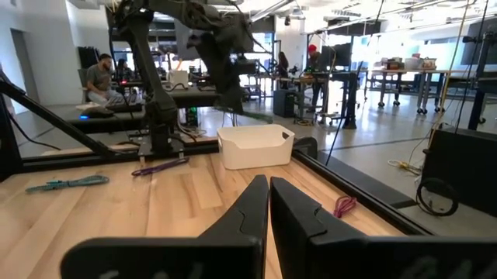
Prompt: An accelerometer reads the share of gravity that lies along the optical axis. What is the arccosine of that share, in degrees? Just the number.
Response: 72

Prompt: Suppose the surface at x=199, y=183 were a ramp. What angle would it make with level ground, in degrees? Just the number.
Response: 0

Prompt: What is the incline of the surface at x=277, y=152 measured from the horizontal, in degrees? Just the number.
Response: 89

